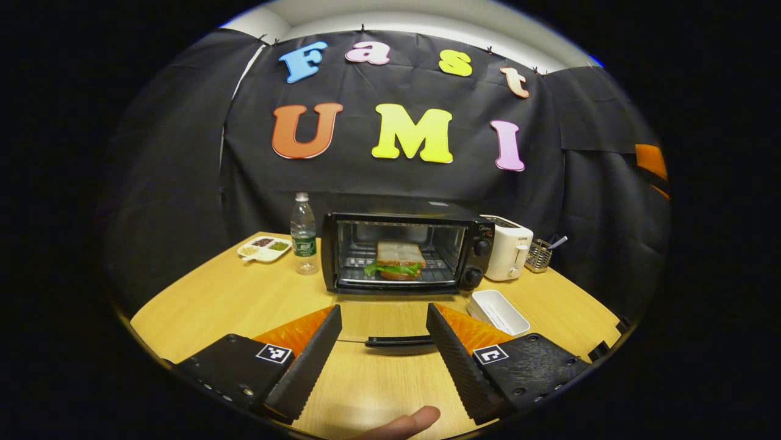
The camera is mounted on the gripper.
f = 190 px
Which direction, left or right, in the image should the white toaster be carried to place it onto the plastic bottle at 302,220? Left.
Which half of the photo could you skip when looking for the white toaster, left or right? Left.
